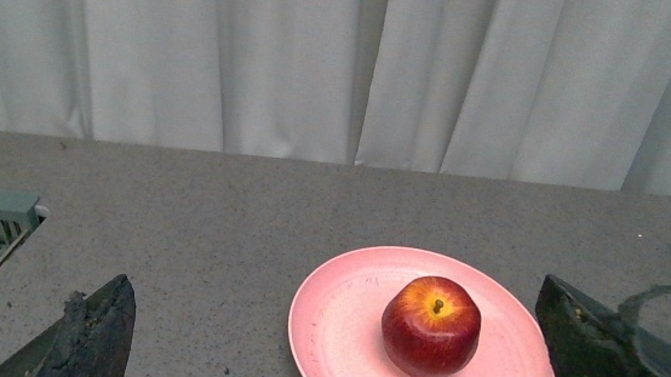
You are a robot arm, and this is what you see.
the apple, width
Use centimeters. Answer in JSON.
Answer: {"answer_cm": 8.2}
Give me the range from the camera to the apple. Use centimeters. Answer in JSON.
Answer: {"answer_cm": 37.6}
